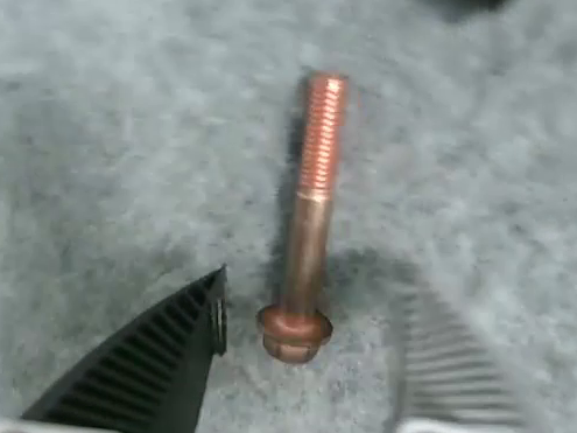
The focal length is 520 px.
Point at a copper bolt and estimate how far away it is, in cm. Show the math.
Pixel: (307, 220)
Endpoints: (292, 362), (310, 78)
Size in the image = sqrt((310 - 292)**2 + (362 - 78)**2) = 285 px
Actual size ~ 7.6 cm
Depth = focal length * actual size / size in the image = 520 * 7.6 / 285 = 13.9 cm
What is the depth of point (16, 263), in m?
0.179
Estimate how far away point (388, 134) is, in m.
0.126
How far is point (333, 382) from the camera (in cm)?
15.2
